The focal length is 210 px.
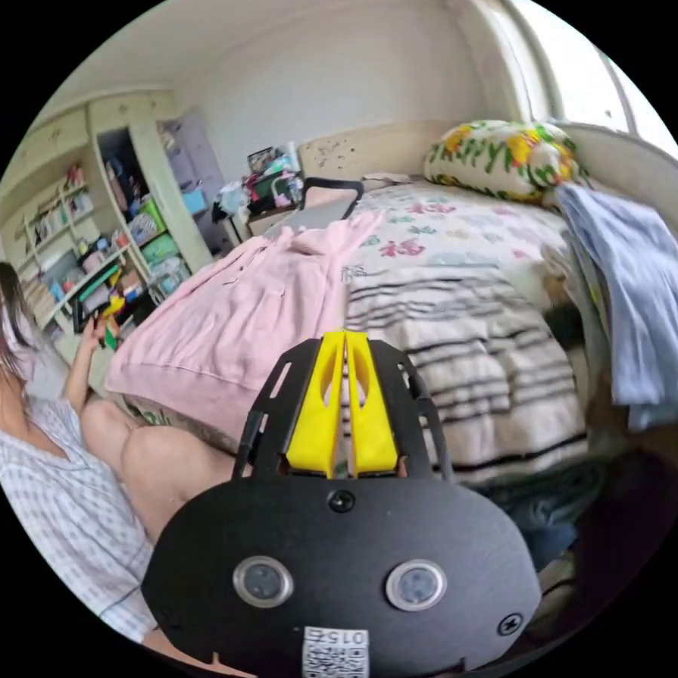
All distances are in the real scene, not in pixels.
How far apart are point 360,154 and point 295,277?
2.100 metres

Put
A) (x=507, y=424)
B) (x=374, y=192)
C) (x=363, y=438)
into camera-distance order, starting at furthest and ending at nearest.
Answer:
(x=374, y=192), (x=507, y=424), (x=363, y=438)

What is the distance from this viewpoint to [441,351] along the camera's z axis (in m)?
0.249

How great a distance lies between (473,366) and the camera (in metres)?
0.221

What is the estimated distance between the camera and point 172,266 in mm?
1259

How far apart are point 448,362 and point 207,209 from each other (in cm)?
335.1

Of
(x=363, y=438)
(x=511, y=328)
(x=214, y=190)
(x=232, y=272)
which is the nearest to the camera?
(x=363, y=438)

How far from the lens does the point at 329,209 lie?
1185 millimetres

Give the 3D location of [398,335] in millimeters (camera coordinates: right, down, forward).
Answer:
(82, -5, 288)

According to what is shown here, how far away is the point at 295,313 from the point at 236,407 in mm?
187

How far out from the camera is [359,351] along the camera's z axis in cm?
10.5

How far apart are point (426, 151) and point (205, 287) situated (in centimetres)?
223.6

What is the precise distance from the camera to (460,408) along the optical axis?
203 millimetres

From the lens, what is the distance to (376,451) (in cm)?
6.1

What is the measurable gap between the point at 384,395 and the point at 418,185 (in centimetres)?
188.0

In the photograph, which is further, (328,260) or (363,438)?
(328,260)

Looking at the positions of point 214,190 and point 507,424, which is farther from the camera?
point 214,190

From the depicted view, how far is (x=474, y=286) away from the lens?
0.315m

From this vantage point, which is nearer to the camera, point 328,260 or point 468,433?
point 468,433

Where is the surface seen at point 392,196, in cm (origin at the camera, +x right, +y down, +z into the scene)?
(33.3, -90.4, 115.2)

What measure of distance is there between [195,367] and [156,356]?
170mm

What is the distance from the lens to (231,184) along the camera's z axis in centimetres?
177.5

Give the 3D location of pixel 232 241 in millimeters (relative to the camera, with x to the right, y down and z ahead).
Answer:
(-1244, -1122, 2144)
